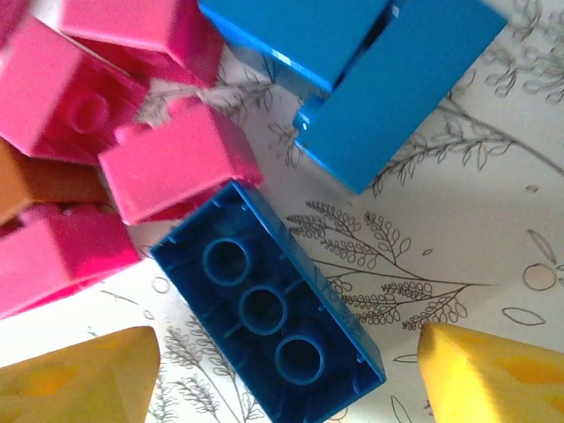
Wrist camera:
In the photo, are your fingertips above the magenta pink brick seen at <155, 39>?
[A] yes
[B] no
[B] no
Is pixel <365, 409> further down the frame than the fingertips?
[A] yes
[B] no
[A] yes
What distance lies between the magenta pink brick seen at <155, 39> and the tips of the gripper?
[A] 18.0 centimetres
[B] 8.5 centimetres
[B] 8.5 centimetres
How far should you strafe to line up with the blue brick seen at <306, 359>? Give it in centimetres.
right by 0.5 centimetres
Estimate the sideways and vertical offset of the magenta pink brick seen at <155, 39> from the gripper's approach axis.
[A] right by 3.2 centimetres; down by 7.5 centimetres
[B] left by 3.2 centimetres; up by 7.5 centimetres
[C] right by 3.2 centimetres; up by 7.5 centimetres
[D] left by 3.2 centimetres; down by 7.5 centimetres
[B] left by 3.2 centimetres; up by 7.5 centimetres
